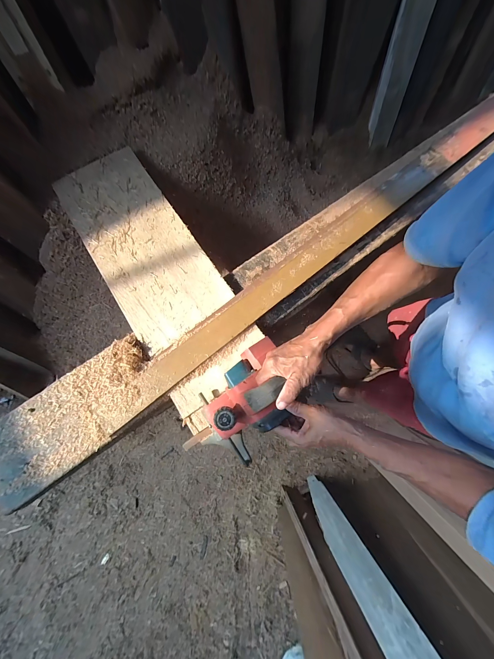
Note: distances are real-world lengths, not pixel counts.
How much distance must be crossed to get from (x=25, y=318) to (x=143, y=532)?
1.040 metres

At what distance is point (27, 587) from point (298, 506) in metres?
1.239

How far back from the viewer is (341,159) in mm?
1233

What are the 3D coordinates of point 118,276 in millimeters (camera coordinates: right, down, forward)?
(-321, -133, 630)

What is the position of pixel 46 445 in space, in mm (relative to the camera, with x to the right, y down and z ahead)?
(-423, 245, 531)

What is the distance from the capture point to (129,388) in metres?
0.541

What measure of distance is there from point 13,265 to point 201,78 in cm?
82.2

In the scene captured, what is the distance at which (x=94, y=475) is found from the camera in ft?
3.915

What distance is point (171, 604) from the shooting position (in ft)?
3.496

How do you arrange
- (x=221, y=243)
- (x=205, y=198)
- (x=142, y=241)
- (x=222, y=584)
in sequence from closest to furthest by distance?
(x=142, y=241) < (x=205, y=198) < (x=221, y=243) < (x=222, y=584)

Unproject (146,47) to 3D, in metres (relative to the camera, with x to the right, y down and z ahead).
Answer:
(-0.269, -0.756, 0.674)

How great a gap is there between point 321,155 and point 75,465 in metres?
1.485

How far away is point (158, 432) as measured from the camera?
3.946 ft

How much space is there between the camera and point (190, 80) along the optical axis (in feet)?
2.528

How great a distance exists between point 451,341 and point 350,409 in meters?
0.901

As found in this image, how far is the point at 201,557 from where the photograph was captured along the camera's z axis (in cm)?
109.8

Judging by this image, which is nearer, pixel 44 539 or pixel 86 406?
pixel 86 406

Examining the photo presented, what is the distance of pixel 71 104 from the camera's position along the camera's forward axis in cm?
68.4

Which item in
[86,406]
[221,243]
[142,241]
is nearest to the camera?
[86,406]

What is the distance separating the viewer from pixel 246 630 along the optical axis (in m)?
1.030

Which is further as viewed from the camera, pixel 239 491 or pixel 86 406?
pixel 239 491

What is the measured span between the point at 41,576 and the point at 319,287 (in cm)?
168.5

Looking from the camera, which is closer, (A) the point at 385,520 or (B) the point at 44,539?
(A) the point at 385,520
